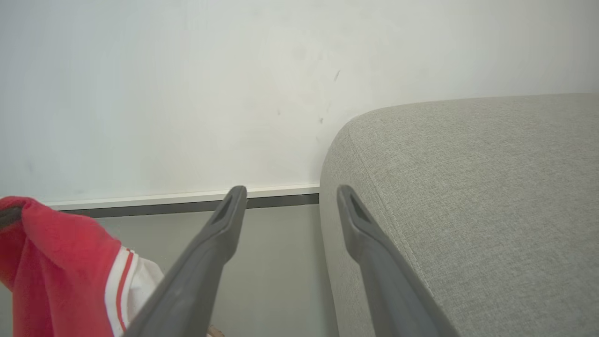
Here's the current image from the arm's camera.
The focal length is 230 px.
(1) Let me know the depth of pixel [208, 142]. Tell me briefly.
Solution: Close to 527 millimeters.
(2) At what distance from the camera does pixel [249, 54] appear? Tell me briefly.
Solution: Close to 419 millimeters.
(3) Range to pixel [297, 174]? Tell me briefly.
Solution: 591 millimeters.
(4) What distance separates pixel [420, 124] from the camera? Answer in a sentence.
Solution: The depth is 272 millimeters.
(5) Taking depth into account, what's the distance between pixel [297, 174] and pixel [249, 54]? Answer in a sentence.
Solution: I get 289 millimeters.
(6) From this vantage point, how far off is pixel [275, 22]? Tell me briefly.
Solution: Somewhere near 390 millimeters.
(7) How far does pixel [275, 22] sit from pixel [481, 62]? Tell me briefly.
Solution: About 409 millimeters apart.
